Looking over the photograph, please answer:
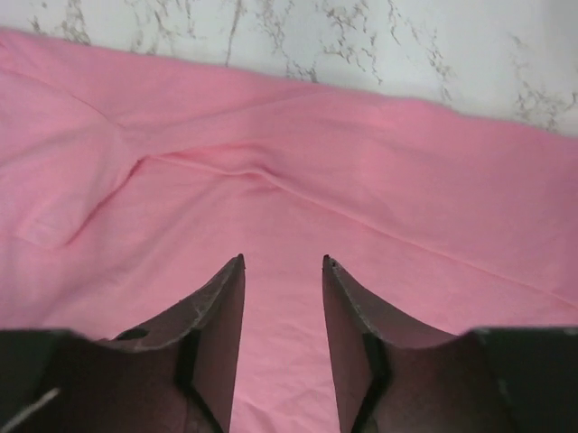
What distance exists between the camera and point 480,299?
27.4cm

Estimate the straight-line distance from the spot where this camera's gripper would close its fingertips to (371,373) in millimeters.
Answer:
87

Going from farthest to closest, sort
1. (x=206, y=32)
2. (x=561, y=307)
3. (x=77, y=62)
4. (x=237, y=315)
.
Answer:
(x=77, y=62) → (x=206, y=32) → (x=561, y=307) → (x=237, y=315)

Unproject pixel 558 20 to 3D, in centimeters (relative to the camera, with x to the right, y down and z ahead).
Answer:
(19.7, -14.3, 25.5)

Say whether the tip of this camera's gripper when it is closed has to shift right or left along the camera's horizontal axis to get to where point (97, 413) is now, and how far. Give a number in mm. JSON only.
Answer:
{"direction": "left", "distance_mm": 21}

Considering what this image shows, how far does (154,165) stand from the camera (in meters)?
0.311

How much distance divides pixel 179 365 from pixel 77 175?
1.064 ft

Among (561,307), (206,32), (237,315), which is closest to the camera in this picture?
(237,315)

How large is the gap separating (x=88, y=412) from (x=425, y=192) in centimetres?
27.4

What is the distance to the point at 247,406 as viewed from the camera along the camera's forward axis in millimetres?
312

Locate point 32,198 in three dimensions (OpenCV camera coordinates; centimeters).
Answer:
(-24.4, -1.9, 33.5)

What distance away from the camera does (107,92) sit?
314 millimetres

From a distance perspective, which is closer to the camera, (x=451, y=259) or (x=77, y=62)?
(x=451, y=259)

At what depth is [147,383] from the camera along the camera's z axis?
0.051 m

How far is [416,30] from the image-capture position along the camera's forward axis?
271 millimetres

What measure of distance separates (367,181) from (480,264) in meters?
0.109

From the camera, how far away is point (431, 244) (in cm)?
27.8

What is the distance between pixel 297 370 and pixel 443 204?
0.183 m

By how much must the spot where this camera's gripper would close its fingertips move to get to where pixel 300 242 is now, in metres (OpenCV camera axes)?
(0.013, 0.000, 0.145)

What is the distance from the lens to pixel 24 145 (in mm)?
334

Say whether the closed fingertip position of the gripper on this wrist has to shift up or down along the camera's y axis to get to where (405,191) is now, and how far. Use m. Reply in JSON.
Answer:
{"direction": "up", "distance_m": 0.041}

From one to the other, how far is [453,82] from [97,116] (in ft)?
0.998

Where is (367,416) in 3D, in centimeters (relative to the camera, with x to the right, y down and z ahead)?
(1.6, 4.1, 7.1)

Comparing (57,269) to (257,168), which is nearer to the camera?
(257,168)

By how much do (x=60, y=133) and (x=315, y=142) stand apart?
239 millimetres

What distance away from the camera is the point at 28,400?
0.101 feet
